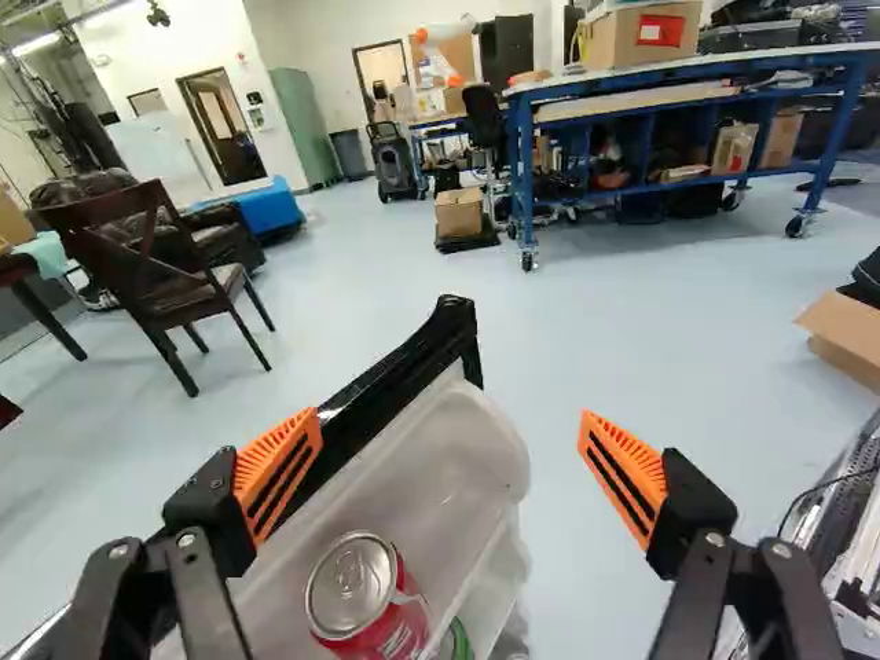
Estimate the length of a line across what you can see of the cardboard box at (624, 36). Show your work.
Real size ≈ 57.1 cm
Edge pixels: (579, 41), (698, 29)
Apparent size = √((698 − 579)² + (41 − 29)²) = 120 px
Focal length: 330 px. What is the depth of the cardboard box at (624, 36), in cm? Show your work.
Depth = focal length × real size / apparent size = 330 × 57.1 / 120 = 157.0 cm
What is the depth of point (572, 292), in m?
1.899
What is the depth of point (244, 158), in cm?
619.6
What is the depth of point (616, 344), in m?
1.461
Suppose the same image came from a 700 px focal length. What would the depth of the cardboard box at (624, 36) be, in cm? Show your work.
Depth = focal length × real size / apparent size = 700 × 57.1 / 120 = 333.1 cm
